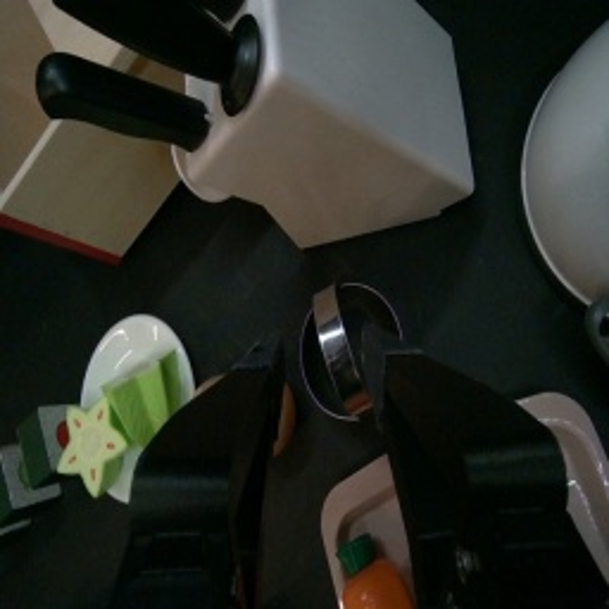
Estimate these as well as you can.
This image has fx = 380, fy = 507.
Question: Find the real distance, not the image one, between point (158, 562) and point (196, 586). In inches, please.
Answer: 0.3 in

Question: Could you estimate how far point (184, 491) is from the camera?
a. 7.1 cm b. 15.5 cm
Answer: a

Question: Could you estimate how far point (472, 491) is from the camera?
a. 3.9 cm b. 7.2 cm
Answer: b

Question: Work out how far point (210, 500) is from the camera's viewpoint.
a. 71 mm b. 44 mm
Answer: a

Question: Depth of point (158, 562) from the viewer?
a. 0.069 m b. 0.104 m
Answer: a

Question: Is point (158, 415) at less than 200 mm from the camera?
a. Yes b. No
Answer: b

